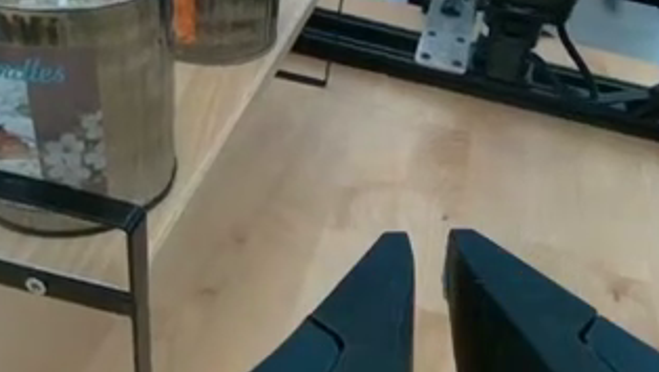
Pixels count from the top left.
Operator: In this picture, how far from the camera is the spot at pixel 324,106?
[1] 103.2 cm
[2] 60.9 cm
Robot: 2
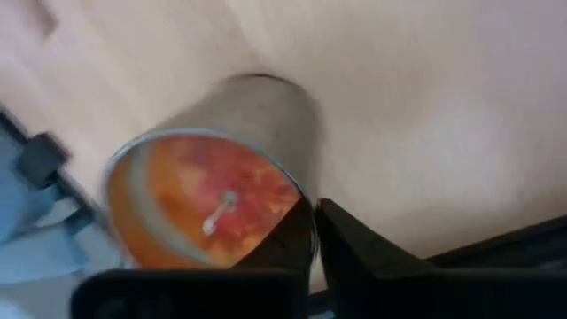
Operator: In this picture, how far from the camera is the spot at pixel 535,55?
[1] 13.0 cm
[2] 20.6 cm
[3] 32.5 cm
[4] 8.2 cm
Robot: 1
